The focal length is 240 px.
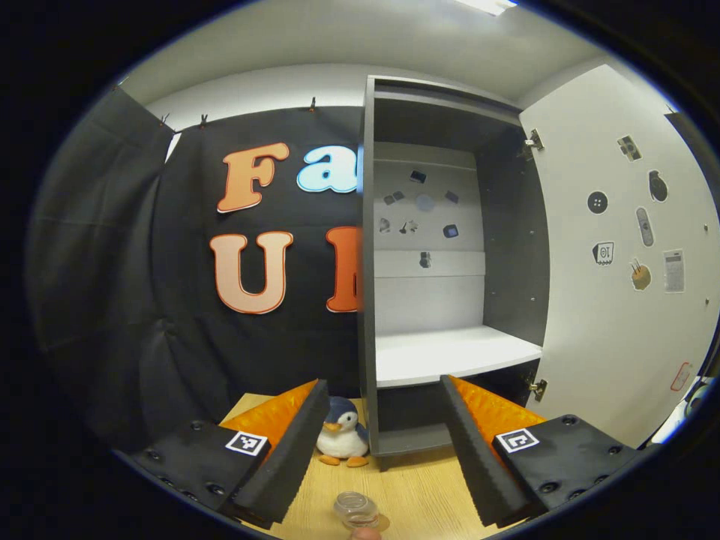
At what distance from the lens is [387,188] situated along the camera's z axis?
0.614 meters

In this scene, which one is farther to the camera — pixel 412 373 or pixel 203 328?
pixel 203 328

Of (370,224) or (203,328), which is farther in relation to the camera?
(203,328)

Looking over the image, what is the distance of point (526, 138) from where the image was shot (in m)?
0.364

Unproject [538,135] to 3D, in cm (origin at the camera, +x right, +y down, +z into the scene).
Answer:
(36.4, -32.6, 32.0)

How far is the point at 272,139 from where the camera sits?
2.598 ft

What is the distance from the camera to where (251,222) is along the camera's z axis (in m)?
0.748

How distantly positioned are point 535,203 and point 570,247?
0.144 meters

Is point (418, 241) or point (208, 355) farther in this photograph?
point (208, 355)

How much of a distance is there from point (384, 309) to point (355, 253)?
229 mm

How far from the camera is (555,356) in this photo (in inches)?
11.95

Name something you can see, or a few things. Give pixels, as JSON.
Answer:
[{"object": "bottle", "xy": [356, 510]}, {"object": "counter", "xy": [419, 488]}]

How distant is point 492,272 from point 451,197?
0.264 meters

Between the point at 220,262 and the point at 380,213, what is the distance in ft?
1.884

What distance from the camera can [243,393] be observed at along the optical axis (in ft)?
2.563

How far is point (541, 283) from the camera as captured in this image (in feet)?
1.224

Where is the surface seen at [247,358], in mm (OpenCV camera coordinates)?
(-418, 366, 758)

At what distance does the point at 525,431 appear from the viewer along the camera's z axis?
2.28 inches
